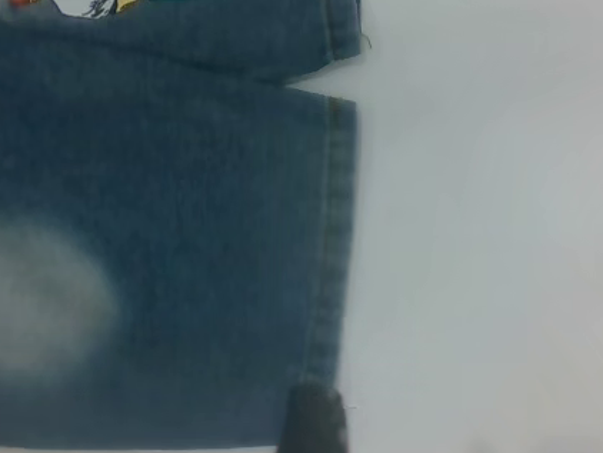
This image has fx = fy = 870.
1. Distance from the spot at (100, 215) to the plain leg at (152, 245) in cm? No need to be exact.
4 cm
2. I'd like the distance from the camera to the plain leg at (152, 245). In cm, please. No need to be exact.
47 cm
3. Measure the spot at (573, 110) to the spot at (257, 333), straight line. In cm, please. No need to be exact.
20 cm
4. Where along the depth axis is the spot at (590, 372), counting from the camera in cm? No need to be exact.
43 cm
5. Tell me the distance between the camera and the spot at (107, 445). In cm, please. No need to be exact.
45 cm
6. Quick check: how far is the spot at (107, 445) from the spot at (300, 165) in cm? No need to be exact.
18 cm
